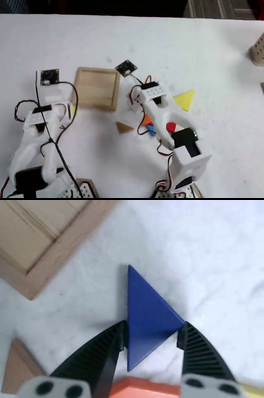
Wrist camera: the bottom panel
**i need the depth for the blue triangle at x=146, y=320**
112 millimetres

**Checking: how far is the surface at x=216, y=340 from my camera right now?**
124 millimetres

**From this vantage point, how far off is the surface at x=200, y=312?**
118 millimetres

